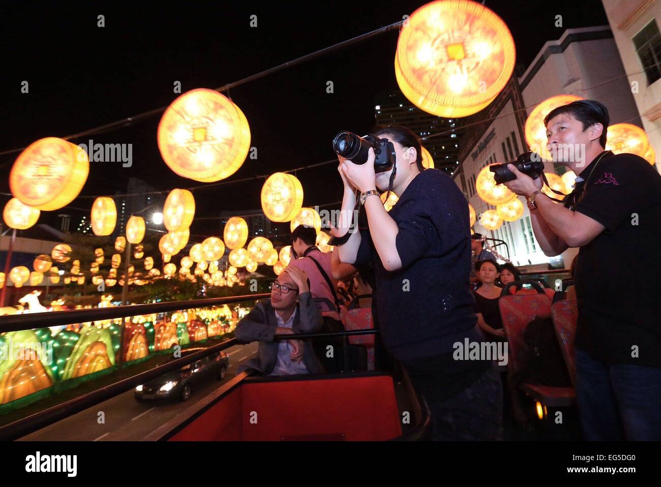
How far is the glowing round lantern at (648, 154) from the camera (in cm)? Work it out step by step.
Endpoints: (652, 147), (645, 159)
Actual span ~ 23.3 cm
Span in the image = sqrt((652 - 645)**2 + (159 - 147)**2) = 14 px
Focal length ~ 300 px
Depth = focal length * actual span / span in the image = 300 * 23.3 / 14 = 499.3 cm
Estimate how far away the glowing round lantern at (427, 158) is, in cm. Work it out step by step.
Endpoints: (422, 146), (424, 168)
Actual span ~ 30.0 cm
Span in the image = sqrt((424 - 422)**2 + (168 - 146)**2) = 22 px
Depth = focal length * actual span / span in the image = 300 * 30.0 / 22 = 409.1 cm
